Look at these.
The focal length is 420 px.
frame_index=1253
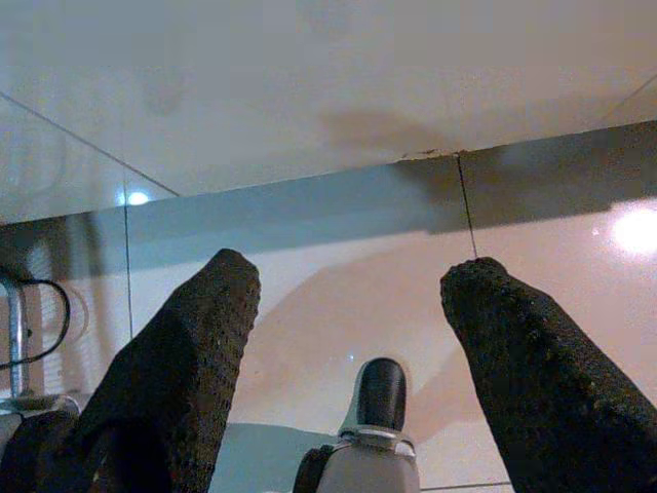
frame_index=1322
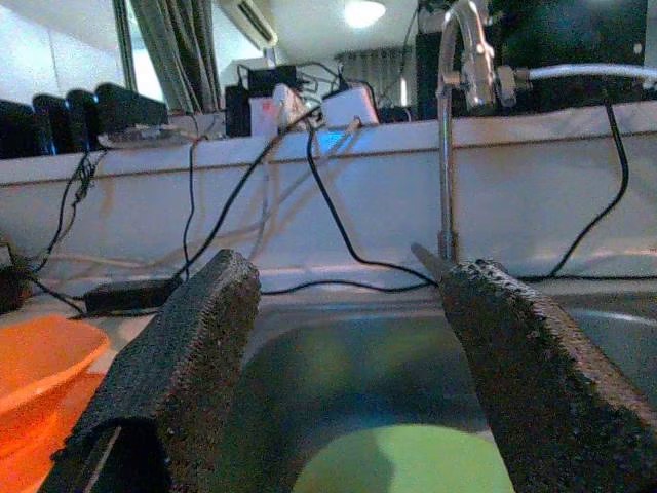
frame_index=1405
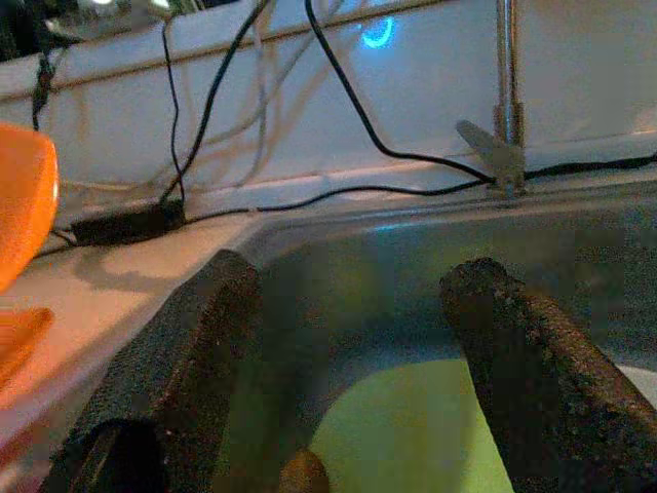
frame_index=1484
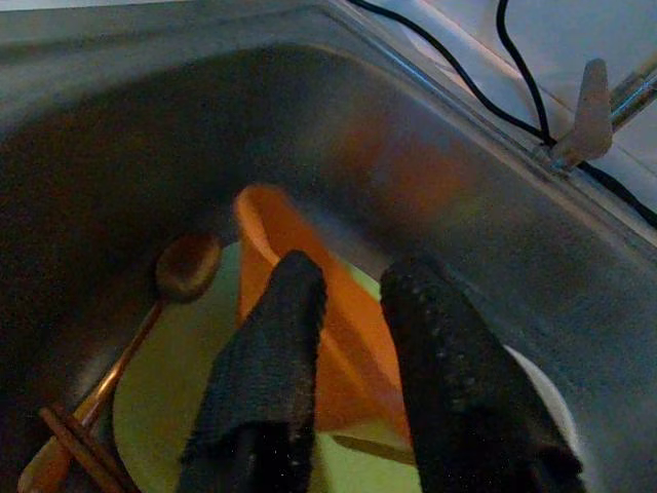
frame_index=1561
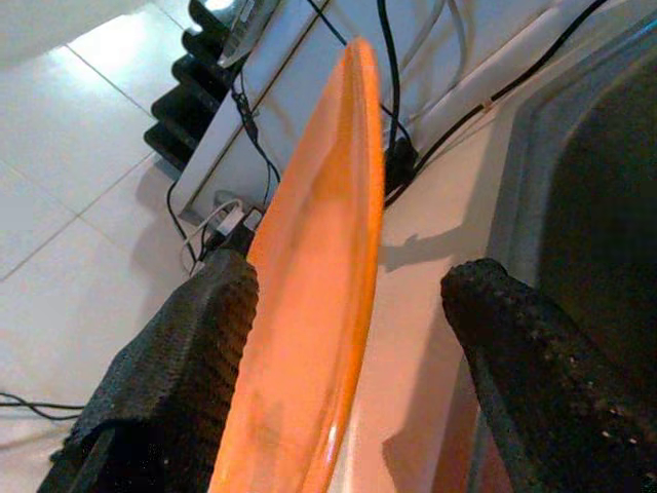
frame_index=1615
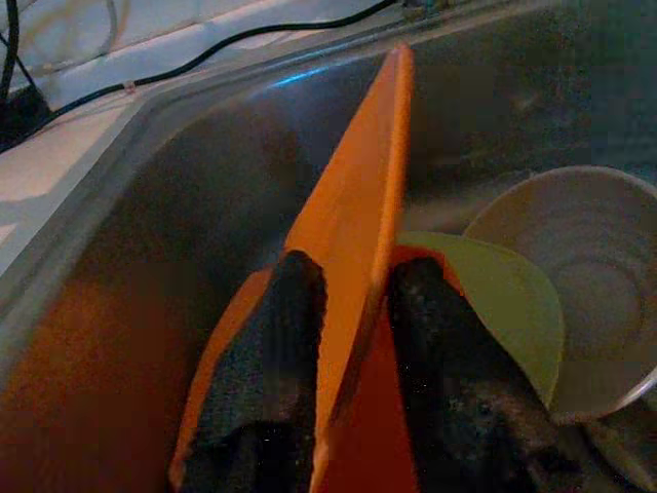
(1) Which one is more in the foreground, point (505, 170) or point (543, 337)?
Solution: Point (543, 337), I think.
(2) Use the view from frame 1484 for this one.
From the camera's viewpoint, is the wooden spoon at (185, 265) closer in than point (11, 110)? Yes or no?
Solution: No
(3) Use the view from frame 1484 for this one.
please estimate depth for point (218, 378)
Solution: Roughly 0.07m from the viewpoint.
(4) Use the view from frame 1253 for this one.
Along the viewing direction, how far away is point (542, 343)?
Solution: Its depth is about 0.07m.
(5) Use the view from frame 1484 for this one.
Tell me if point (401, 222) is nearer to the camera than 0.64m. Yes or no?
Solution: Yes
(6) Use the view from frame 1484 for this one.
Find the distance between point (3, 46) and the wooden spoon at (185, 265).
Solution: approx 0.16m
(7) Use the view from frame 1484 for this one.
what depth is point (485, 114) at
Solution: Point (485, 114) sits about 0.36m away.
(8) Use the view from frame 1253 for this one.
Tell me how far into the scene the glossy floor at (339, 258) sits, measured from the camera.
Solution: About 0.66m.
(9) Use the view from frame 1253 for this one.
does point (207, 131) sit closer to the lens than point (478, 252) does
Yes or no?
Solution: Yes
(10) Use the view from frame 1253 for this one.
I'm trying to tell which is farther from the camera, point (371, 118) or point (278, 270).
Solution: Point (278, 270) is farther.
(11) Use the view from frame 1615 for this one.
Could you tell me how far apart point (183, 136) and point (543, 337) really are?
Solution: approx 0.29m
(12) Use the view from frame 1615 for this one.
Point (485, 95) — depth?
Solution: About 0.33m.
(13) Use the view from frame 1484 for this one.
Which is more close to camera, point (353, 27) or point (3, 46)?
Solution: Point (3, 46).
